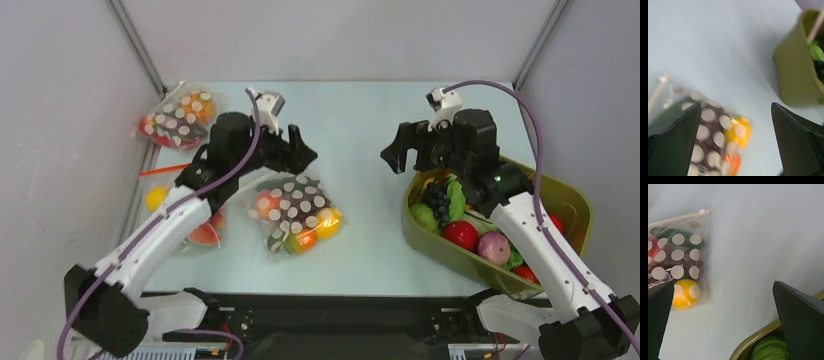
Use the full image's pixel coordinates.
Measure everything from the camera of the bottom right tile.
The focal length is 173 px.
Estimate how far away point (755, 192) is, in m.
0.483
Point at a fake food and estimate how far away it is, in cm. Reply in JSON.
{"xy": [684, 294], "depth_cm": 38.4}
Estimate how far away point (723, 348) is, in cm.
40.6
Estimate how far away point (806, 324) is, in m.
0.096
